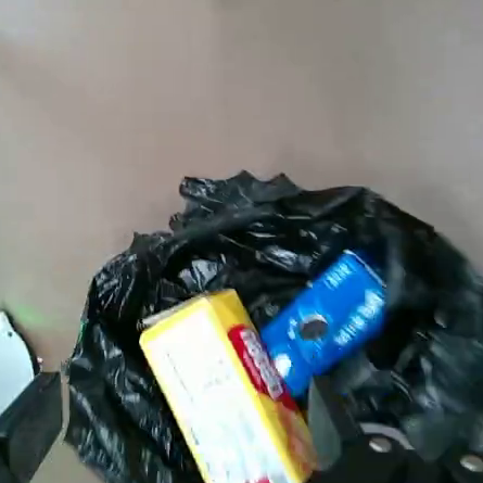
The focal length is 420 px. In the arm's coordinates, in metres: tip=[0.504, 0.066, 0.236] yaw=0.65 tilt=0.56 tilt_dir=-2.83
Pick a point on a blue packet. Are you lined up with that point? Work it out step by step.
Blue packet: pixel (328, 318)
Where the gripper would land: (326, 321)
Offset right in the picture ≈ 0.002 m
Offset up in the picture ≈ 0.002 m
Picture right, in the arm's axes = (cos(yaw), sin(yaw)) = (cos(0.65), sin(0.65)) = (0.796, 0.605)
Picture up, in the arm's axes = (-sin(yaw), cos(yaw)) = (-0.605, 0.796)
Move = offset right × picture right + offset up × picture up = 0.002 × (0.796, 0.605) + 0.002 × (-0.605, 0.796) = (0.000, 0.003) m
Goal = tip + move = (0.504, 0.066) + (0.000, 0.003) = (0.504, 0.069) m
Distance to move = √(0.000² + 0.003²) = 0.003 m
Lined up (within 0.02 m)? 0.003 < 0.02, so yes
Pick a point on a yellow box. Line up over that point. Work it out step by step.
Yellow box: pixel (224, 398)
Where the gripper would land: (326, 321)
Offset right in the picture ≈ -0.072 m
Offset up in the picture ≈ -0.061 m
Picture right, in the arm's axes = (cos(yaw), sin(yaw)) = (cos(0.65), sin(0.65)) = (0.796, 0.605)
Picture up, in the arm's axes = (-sin(yaw), cos(yaw)) = (-0.605, 0.796)
Move = offset right × picture right + offset up × picture up = -0.072 × (0.796, 0.605) + (-0.061) × (-0.605, 0.796) = (-0.020, -0.092) m
Goal = tip + move = (0.504, 0.066) + (-0.020, -0.092) = (0.484, -0.026) m
Distance to move = √((-0.020)² + (-0.092)²) = 0.094 m
Lined up before moving (within 0.02 m)? 0.094 ≥ 0.02, so no
